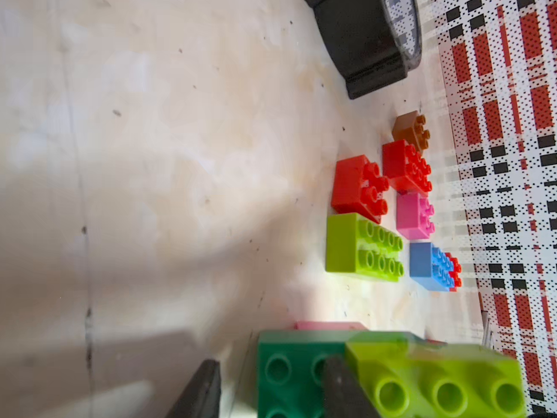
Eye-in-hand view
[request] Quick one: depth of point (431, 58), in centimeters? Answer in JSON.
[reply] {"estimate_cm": 46.6}
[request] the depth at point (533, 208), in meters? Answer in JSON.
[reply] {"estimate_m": 0.554}
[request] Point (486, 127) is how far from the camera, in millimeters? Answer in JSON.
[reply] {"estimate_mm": 571}
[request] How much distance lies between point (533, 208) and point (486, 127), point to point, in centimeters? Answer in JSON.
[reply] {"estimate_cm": 16.5}
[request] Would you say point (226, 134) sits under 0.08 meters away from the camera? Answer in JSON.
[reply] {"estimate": false}
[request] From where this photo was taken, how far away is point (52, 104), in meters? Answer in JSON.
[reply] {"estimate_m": 0.075}
